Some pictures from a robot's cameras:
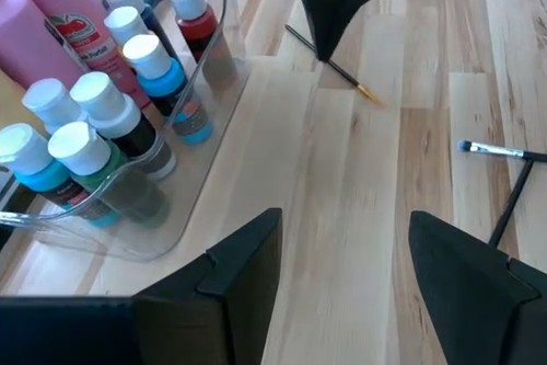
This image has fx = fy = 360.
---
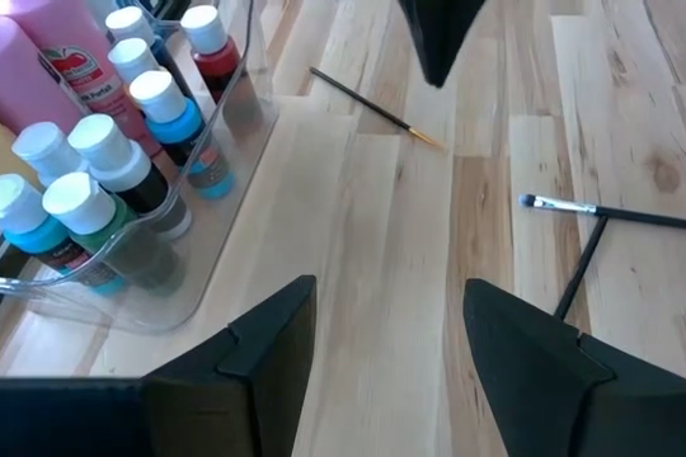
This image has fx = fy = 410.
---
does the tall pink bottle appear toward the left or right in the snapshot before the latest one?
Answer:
left
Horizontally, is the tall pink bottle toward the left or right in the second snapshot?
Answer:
left
